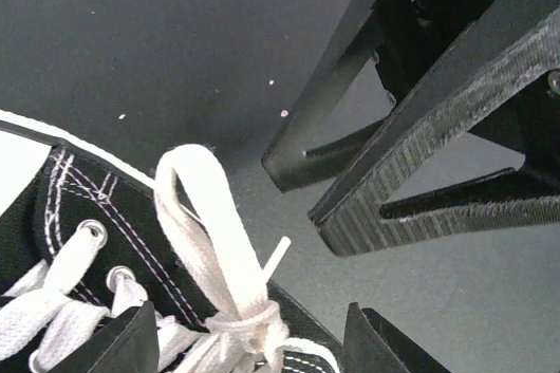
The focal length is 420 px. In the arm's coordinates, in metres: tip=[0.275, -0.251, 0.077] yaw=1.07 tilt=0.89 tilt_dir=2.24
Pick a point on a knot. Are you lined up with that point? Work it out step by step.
Knot: at (253, 327)
Spot straight below the gripper: (226, 330)
Offset right in the picture ~ 0.006 m
Offset up in the picture ~ 0.001 m
Picture right, in the arm's axes = (cos(yaw), sin(yaw)) = (cos(1.07), sin(1.07)) = (0.480, 0.877)
Picture up, in the arm's axes = (-sin(yaw), cos(yaw)) = (-0.877, 0.480)
Move = offset right * picture right + offset up * picture up = 0.006 * (0.480, 0.877) + 0.001 * (-0.877, 0.480) = (0.002, 0.006) m
New position = tip + move = (0.275, -0.251) + (0.002, 0.006) = (0.277, -0.245) m
Length of the move = sqrt(0.002**2 + 0.006**2) = 0.006 m
Lined up (within 0.02 m)? 0.006 < 0.02, so yes
